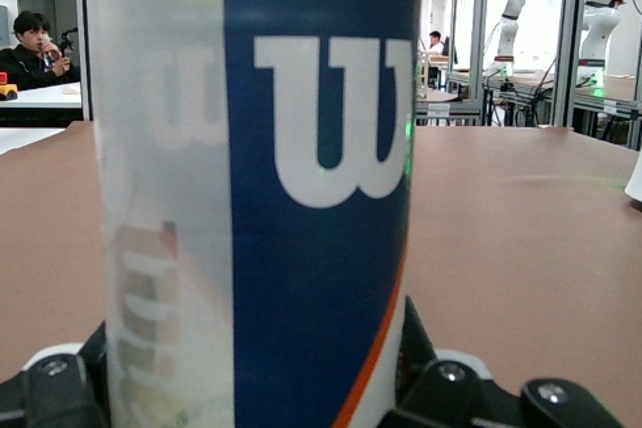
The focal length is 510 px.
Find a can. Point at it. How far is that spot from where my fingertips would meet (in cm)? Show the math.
Where the fingertips would meet: at (267, 333), depth ≈ 16.4 cm
Can: at (252, 36), depth ≈ 8.4 cm
Forward = object depth - fingertip depth = 8.4 - 16.4 = -8.0 cm
Right of the fingertips ≈ 0.3 cm
Down from the fingertips ≈ -8.0 cm
Total distance = √(forward² + right² + down²) = √((-8.0)² + 0.3² + (-8.0)²) = 11.3 cm
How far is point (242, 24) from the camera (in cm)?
8.4
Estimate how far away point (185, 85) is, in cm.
8.6
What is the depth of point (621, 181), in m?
0.735
